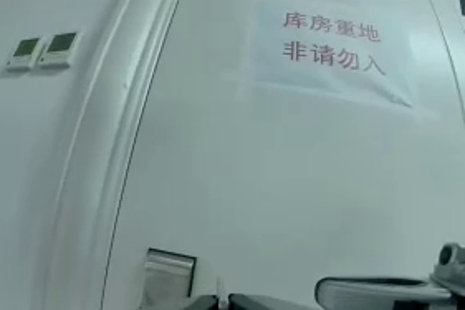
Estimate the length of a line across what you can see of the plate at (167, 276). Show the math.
Real size ≈ 6.7 cm
Edges: (145, 278), (193, 282)
Apparent size = √((193 - 145)² + (282 - 278)²) = 48 px
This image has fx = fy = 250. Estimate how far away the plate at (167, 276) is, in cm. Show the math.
Depth = focal length × real size / apparent size = 250 × 6.7 / 48 = 34.9 cm
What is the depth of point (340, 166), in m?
0.34
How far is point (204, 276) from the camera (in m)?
0.33
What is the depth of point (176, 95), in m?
0.40
